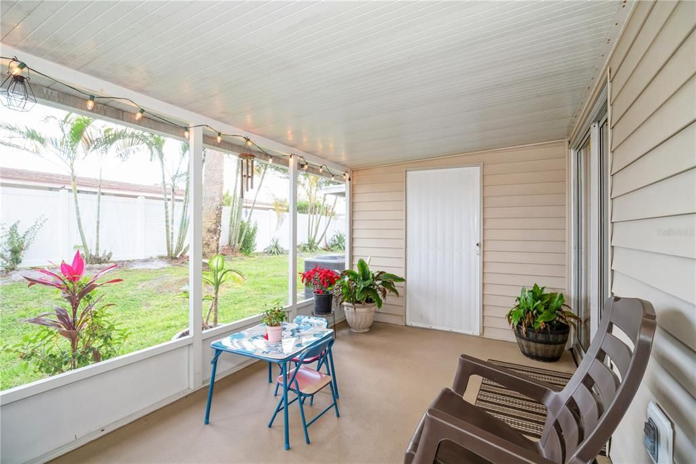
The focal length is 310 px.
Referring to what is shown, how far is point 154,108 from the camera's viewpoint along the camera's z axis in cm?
251

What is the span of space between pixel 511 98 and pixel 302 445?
3.04 m

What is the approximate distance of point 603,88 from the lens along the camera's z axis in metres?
2.14

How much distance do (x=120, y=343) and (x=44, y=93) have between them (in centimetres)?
190

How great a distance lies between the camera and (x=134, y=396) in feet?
7.72

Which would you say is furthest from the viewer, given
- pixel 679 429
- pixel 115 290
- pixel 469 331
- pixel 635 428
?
pixel 469 331

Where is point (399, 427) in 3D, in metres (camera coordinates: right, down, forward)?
(0.37, 1.42, 2.27)

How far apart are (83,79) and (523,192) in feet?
14.6

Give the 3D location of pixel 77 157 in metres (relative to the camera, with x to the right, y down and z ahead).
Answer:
(-2.09, -0.58, 2.42)

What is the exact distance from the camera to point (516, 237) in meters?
4.01

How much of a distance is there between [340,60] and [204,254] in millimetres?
2623

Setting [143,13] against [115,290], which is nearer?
[143,13]

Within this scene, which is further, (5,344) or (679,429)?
(5,344)

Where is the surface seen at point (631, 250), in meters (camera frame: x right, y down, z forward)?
(1.37, 0.09, 1.51)

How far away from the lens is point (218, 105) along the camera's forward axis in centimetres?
267

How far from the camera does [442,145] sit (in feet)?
12.8

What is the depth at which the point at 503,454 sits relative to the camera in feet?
3.43

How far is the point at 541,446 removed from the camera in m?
1.50

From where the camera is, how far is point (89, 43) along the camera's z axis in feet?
5.76

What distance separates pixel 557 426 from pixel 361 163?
4032 mm

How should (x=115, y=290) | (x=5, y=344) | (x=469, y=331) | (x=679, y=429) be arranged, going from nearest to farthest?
(x=679, y=429) → (x=5, y=344) → (x=115, y=290) → (x=469, y=331)

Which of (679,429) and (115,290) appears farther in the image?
(115,290)

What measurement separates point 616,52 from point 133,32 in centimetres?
266
